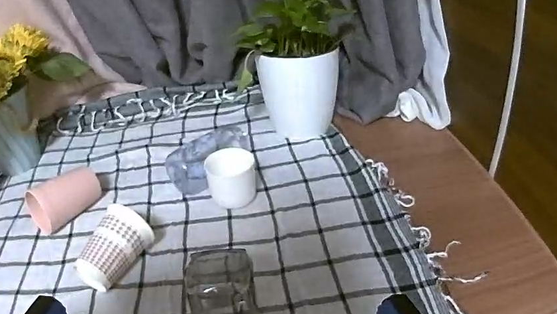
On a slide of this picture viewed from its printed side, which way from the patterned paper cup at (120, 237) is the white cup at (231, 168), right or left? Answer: Right.
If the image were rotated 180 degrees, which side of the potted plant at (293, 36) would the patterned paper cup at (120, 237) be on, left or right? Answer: Right.
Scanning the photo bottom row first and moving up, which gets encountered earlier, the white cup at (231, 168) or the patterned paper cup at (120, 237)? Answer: The patterned paper cup.
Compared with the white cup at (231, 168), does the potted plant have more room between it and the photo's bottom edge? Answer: Yes.
